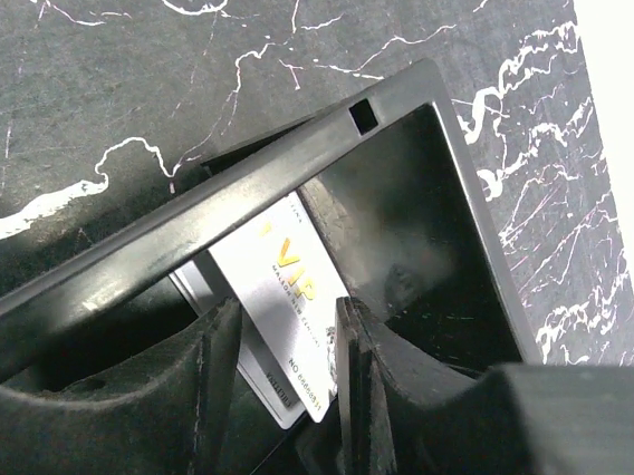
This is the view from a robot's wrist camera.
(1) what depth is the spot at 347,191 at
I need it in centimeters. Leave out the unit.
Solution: 15.6
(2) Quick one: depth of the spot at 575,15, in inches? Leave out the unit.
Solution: 14.0
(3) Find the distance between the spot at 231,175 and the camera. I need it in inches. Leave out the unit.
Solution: 3.2
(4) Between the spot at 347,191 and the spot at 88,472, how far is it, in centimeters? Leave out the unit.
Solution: 12.1
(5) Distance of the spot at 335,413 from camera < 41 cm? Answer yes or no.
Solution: Yes.
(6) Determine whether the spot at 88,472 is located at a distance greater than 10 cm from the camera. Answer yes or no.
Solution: No.
